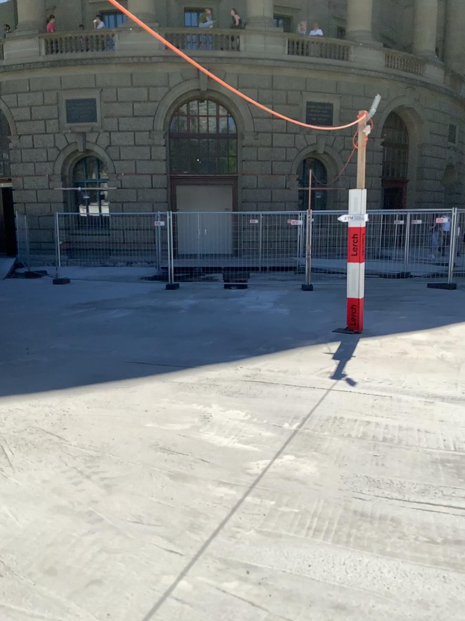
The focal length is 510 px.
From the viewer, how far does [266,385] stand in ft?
15.6

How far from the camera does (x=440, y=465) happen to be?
3.18 metres

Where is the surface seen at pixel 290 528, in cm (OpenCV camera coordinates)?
(28, 107, 251)

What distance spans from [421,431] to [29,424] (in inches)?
111

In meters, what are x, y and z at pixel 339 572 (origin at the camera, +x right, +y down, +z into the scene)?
(0.45, 1.12, 2.19)

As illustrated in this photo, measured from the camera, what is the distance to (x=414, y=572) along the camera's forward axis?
2188mm

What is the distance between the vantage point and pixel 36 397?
4.27 m

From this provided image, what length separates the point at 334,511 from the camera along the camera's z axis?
2.67m

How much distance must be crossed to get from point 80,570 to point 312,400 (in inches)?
100

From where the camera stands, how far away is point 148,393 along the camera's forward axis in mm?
4500

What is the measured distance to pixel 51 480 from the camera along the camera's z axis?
2955mm

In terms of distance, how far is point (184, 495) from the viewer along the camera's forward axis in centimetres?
283

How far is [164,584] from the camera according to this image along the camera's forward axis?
2.12 metres

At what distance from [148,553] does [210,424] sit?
157 cm

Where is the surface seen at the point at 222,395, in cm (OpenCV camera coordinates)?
(-9, 75, 448)

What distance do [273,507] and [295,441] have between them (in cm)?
86

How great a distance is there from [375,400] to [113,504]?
2420mm

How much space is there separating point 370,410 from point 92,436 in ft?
7.00
